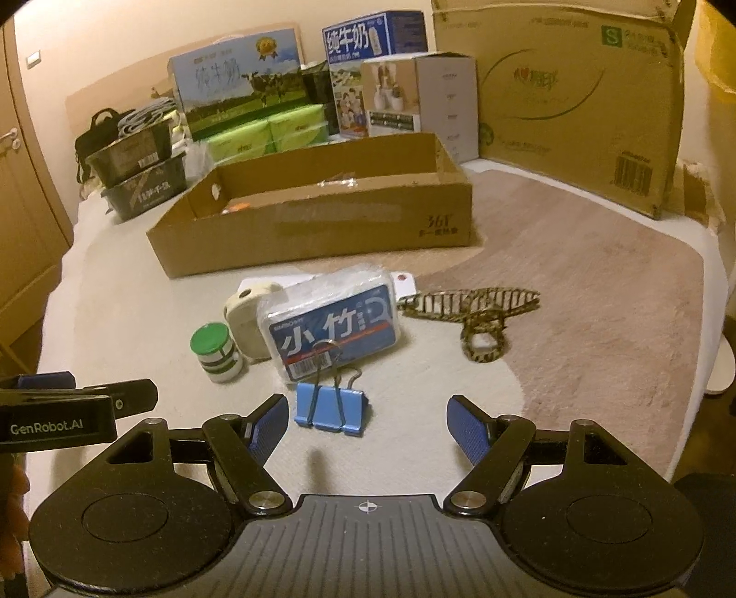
Camera distance of the surface at (386, 390)? No need to be exact. 21 cm.
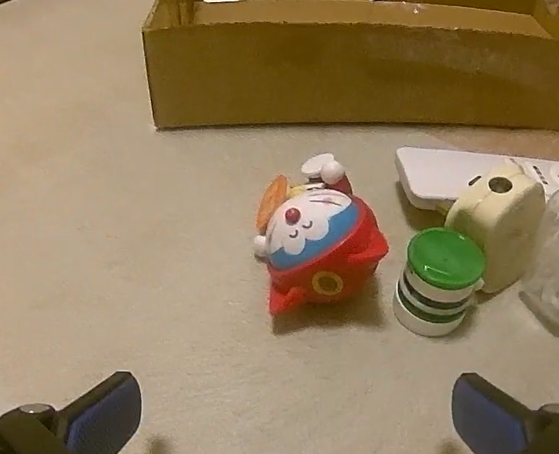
Camera distance of the surface at (538, 23)? No need to be exact. 44 cm.
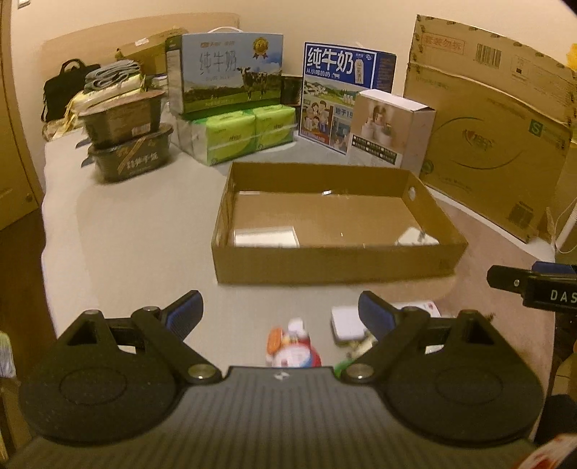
Camera distance of the surface at (98, 71)? No need to be exact. 79 cm.
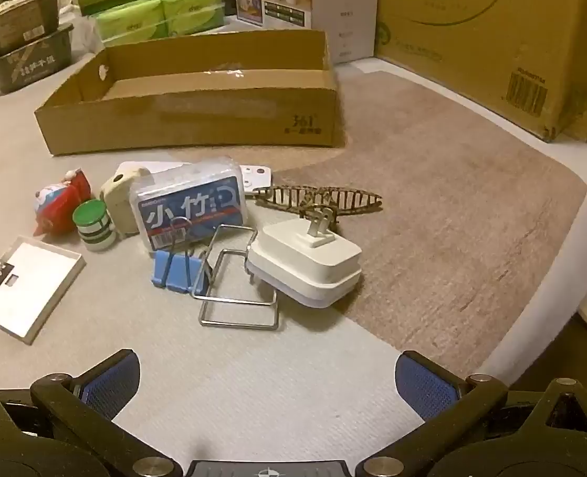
Camera distance of the surface at (500, 268)? No need to be exact. 28 cm.
